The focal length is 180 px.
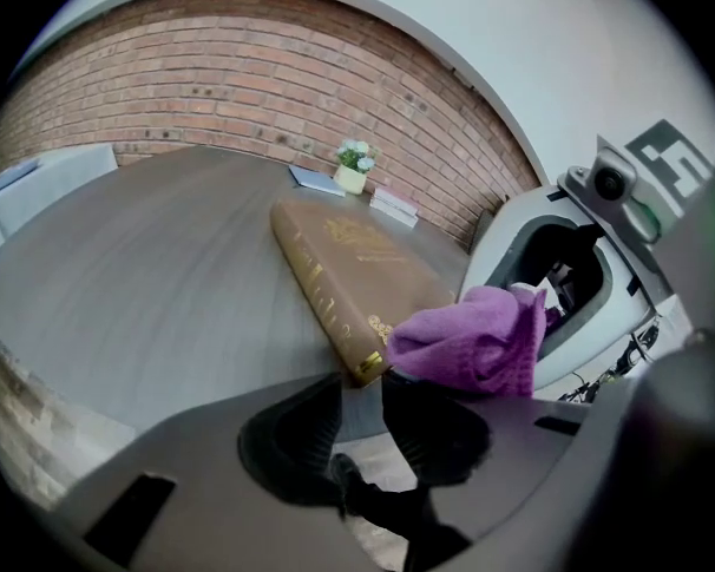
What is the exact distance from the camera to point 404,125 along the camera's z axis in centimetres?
56.7

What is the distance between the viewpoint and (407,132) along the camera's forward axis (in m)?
0.59

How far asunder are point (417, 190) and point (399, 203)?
32.9 centimetres

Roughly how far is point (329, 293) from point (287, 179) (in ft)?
1.49

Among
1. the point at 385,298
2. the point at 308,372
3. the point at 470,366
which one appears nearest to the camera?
the point at 470,366

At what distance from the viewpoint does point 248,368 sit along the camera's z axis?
0.09 metres

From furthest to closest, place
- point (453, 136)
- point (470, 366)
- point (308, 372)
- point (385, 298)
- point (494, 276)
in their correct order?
1. point (453, 136)
2. point (385, 298)
3. point (308, 372)
4. point (494, 276)
5. point (470, 366)

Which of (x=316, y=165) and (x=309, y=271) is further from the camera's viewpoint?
(x=316, y=165)

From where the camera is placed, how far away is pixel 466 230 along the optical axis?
1.00 metres

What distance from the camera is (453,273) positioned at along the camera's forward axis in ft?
1.40

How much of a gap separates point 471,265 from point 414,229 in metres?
0.55

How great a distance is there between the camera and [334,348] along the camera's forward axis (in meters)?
0.13

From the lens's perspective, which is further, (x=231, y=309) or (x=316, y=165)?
(x=316, y=165)

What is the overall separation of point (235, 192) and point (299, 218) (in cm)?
19.1

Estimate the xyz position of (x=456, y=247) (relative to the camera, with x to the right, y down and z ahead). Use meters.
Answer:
(0.432, -0.171, 0.716)

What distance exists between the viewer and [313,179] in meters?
0.49

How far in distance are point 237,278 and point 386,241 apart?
0.576ft

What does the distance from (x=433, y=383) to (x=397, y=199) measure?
1.946 ft

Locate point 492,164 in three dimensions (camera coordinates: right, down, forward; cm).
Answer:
(73.4, -66.3, 71.7)

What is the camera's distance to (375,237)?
8.74 inches

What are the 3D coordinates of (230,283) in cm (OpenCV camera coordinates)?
(-10.6, -0.2, 13.0)

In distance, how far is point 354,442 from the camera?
9.0 cm

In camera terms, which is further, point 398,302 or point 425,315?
point 398,302
